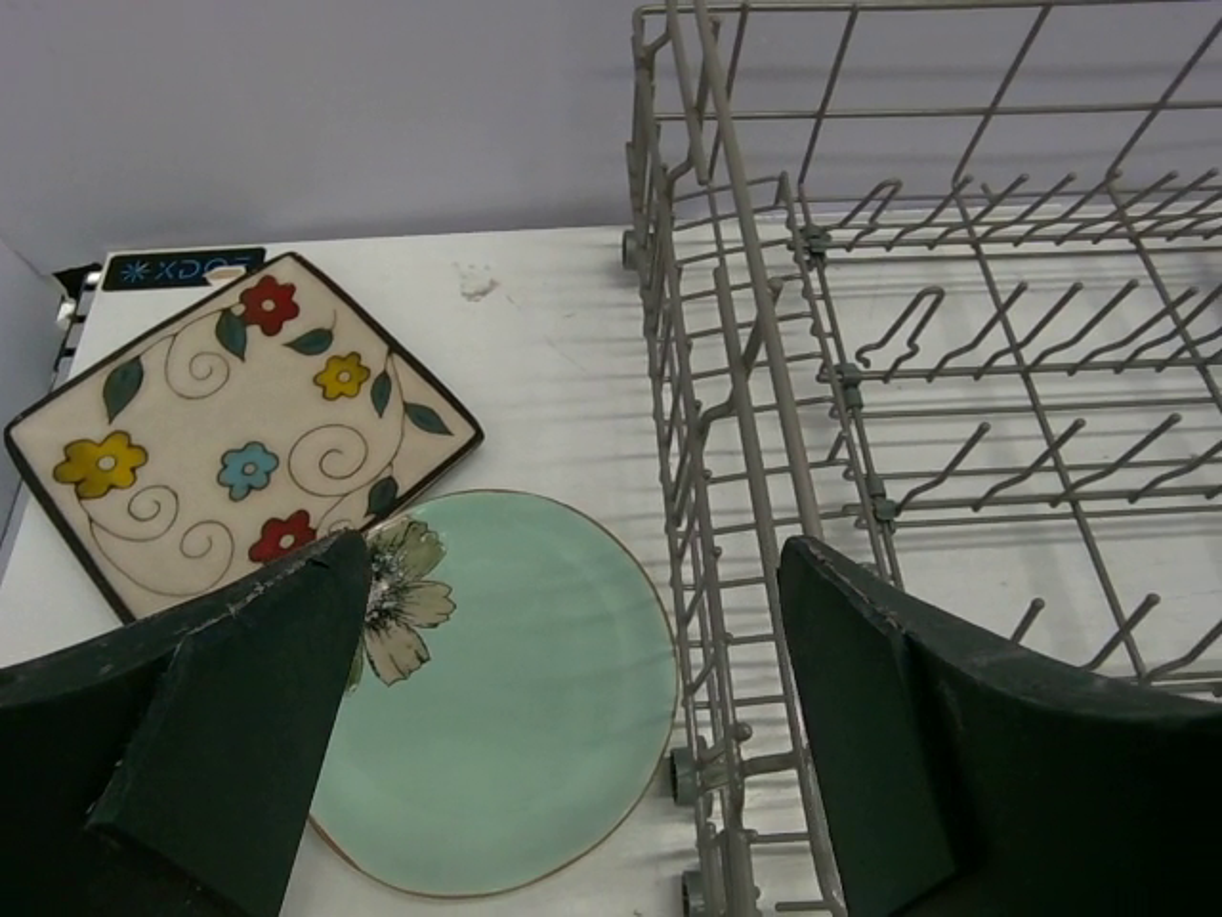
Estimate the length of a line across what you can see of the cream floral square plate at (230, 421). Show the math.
Physical span ~ 21.4 cm
Opposite edges: (74, 550), (393, 341)
Apparent span = sqrt((393 - 74)**2 + (550 - 341)**2) = 381 px
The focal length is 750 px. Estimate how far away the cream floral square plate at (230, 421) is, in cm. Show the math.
Depth = focal length * physical span / apparent span = 750 * 21.4 / 381 = 42.1 cm
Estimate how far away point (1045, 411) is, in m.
0.46
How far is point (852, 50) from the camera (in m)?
0.44
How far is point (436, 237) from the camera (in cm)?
53.9
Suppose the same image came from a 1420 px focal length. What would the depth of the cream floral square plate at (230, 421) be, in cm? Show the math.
Depth = focal length * physical span / apparent span = 1420 * 21.4 / 381 = 79.8 cm
